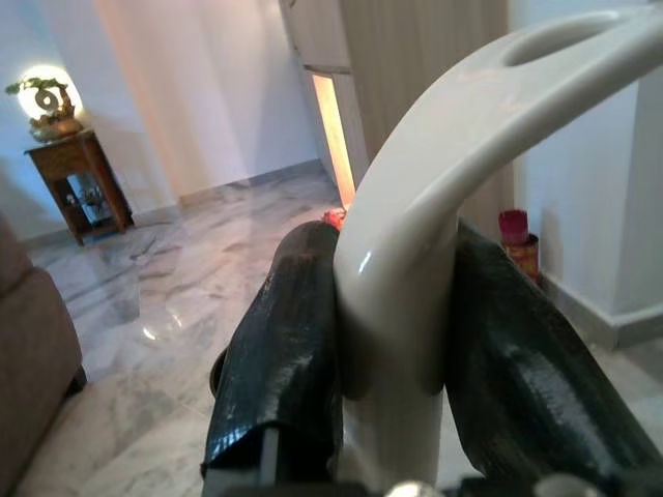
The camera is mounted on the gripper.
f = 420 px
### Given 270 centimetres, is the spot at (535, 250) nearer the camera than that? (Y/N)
Y

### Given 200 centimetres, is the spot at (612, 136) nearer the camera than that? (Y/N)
Y

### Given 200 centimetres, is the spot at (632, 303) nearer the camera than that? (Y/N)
Y

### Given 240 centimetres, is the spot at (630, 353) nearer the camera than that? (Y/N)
Y

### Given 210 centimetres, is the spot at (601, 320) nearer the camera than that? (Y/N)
Y

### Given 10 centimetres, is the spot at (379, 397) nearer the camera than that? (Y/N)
Y

